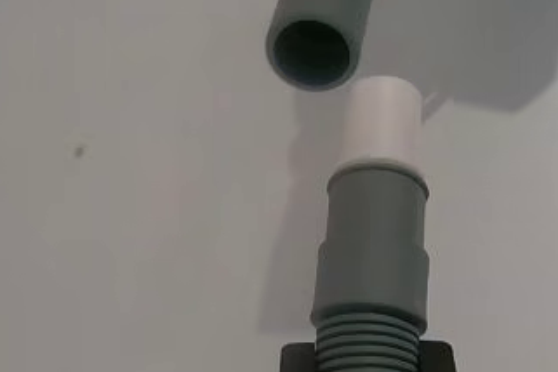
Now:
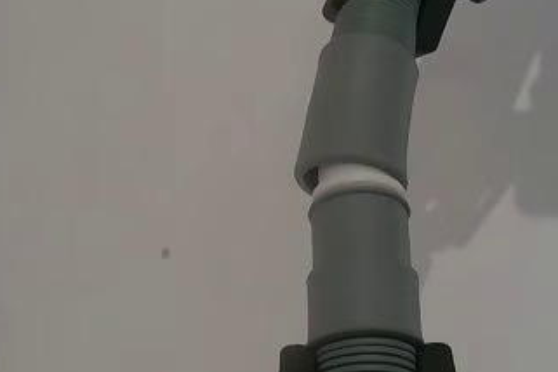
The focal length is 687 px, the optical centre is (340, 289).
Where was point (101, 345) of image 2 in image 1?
[5, 218]
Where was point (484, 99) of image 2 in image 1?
[425, 23]
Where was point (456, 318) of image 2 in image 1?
hidden
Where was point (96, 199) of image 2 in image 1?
[25, 72]
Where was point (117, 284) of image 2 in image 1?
[32, 159]
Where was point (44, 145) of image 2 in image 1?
out of view
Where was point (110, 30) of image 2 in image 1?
out of view
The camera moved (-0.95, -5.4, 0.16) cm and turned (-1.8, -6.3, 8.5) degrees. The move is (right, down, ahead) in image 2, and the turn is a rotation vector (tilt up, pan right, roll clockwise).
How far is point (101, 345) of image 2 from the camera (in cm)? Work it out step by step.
Match in image 1: (5, 218)
Lens distortion: small
Corrected for the turn = (5, 218) rotated by (1.8, 6.3, -8.5) degrees = (85, 243)
Parallax in y = 243 - 345 = -102 px
Pixels from centre = 243 - 289 = -46 px
Depth = (focal length * move down - pixels from centre * move ahead) / parallax = (687 * (-5.4) - (-46) * 0.16) / (-102) = (-3709.8 - (-7.36)) / (-102) = -3702.44 / (-102) = 36.3 cm
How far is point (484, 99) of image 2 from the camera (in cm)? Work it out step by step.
Match in image 1: (425, 23)
Lens distortion: small
Corrected for the turn = (425, 23) rotated by (1.8, 6.3, -8.5) degrees = (461, -23)
Parallax in y = -23 - 99 = -122 px
Pixels from centre = -23 - 289 = -312 px
Depth = (focal length * move down - pixels from centre * move ahead) / parallax = (687 * (-5.4) - (-312) * 0.16) / (-122) = (-3709.8 - (-49.92)) / (-122) = -3659.88 / (-122) = 30.0 cm
